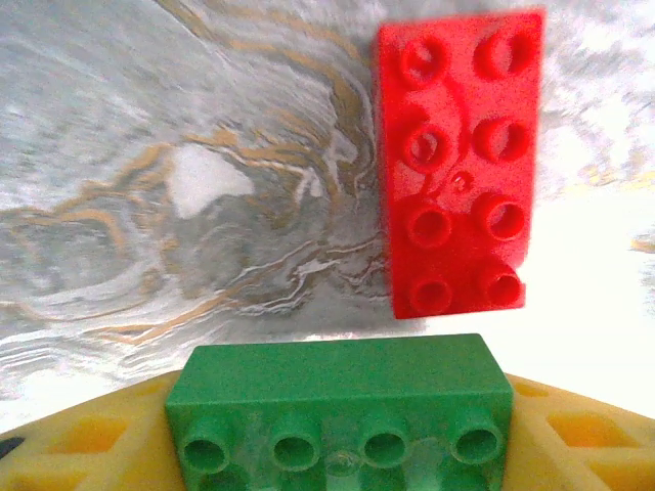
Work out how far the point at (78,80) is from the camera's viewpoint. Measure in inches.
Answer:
3.7 in.
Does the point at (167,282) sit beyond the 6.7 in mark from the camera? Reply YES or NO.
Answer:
NO
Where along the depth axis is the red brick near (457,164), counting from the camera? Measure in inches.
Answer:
I'd estimate 3.3 in.
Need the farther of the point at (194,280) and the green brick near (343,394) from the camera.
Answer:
The point at (194,280) is deeper.
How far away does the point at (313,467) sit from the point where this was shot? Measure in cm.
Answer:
I'd say 7.3 cm.
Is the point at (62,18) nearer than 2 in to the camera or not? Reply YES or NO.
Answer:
NO
